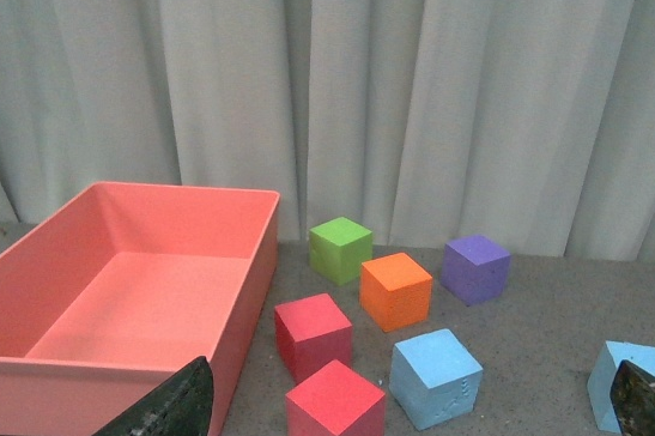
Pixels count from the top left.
- end effector line-up move for the dented block at <337, 410> (centimeters): left: 3.1, then down: 20.4
- camera range to the dented block at <337, 410> (centimeters): 37.5
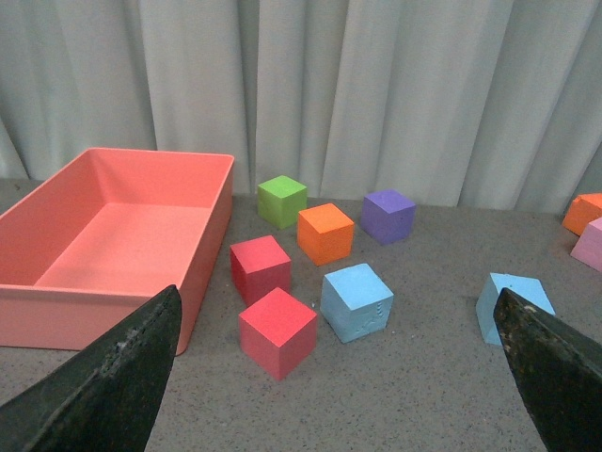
- end effector line-up move for the dented block at <278, 327> (centimeters): left: 3.1, then down: 20.4
- camera range to the dented block at <278, 327> (centimeters): 37.6
